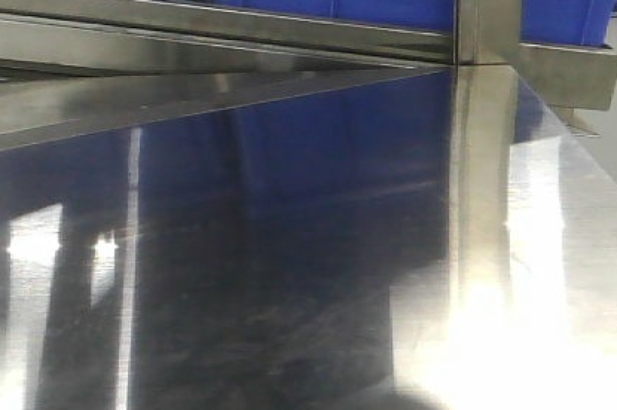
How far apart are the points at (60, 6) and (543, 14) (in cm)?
52.8
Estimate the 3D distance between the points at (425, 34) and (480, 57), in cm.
8.2
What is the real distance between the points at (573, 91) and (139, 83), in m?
0.48
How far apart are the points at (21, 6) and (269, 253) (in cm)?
53.8
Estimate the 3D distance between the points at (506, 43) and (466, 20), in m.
0.05
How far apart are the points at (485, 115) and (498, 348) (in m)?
0.50
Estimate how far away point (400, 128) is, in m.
0.88
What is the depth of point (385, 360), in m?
0.31
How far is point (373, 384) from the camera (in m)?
0.30
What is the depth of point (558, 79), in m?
0.83
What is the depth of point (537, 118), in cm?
91.5
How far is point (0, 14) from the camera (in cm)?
76.0
